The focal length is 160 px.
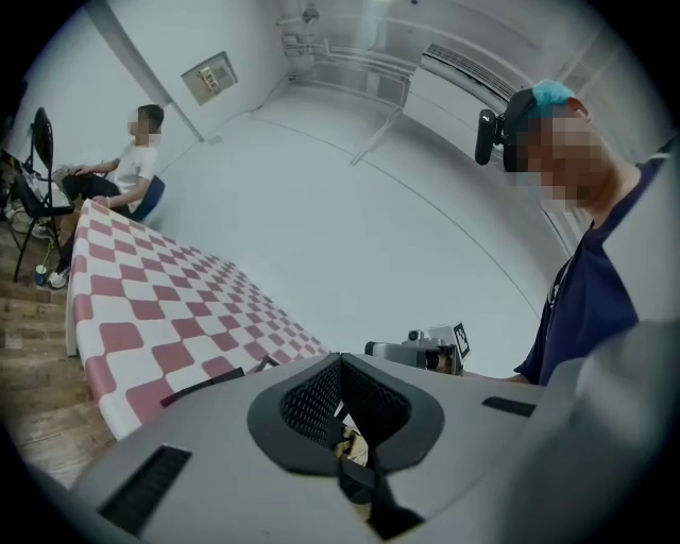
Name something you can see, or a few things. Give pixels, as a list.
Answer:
- person [128,159]

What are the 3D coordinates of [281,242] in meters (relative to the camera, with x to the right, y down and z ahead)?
(-0.421, -0.222, 1.115)

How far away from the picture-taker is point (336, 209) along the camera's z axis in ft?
3.77

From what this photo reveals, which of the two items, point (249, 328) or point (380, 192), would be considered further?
point (380, 192)

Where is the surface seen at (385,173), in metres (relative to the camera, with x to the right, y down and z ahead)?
(0.388, -0.845, 1.204)

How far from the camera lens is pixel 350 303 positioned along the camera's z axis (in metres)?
1.05

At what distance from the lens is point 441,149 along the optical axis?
4.202ft

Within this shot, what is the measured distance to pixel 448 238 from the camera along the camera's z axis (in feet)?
3.66

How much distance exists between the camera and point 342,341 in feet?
3.31

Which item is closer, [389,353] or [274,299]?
[389,353]

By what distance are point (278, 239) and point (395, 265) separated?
0.86 meters

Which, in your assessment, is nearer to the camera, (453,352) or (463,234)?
(453,352)

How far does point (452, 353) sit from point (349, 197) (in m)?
1.21

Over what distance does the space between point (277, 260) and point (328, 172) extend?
2.737 ft

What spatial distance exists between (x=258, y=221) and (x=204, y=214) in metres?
0.62

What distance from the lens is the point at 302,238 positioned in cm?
111.8

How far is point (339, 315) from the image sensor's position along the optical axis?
103.5 cm

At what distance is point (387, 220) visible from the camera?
1135 mm
